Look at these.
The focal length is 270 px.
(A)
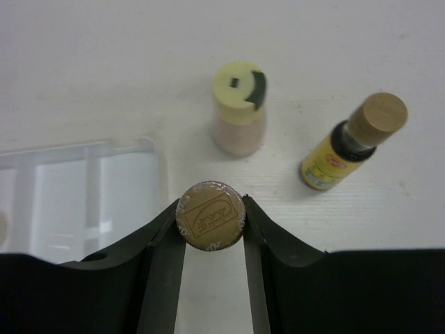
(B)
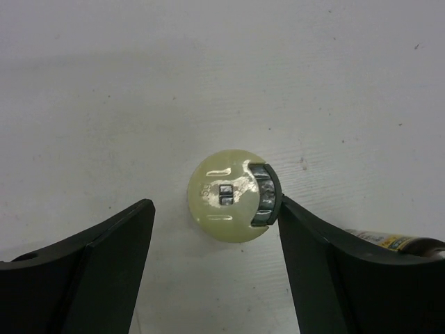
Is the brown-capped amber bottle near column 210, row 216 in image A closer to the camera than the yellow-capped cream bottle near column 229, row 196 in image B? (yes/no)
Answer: yes
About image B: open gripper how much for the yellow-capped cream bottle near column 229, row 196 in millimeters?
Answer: 47 mm
